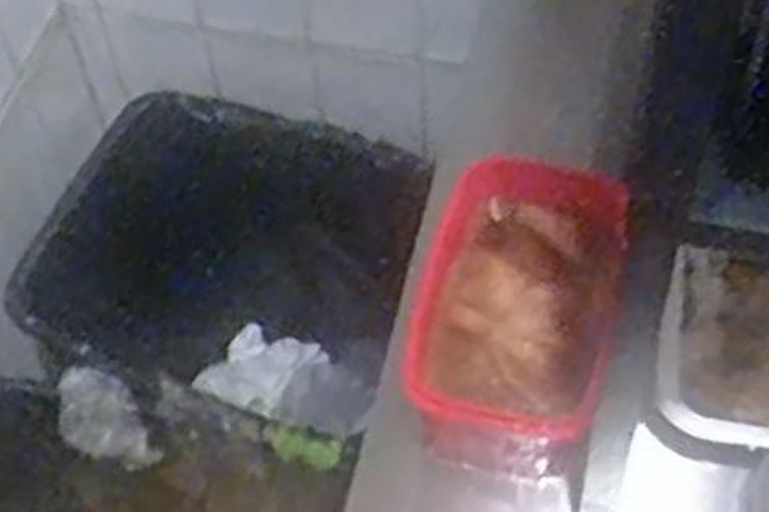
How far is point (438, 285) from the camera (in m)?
0.663
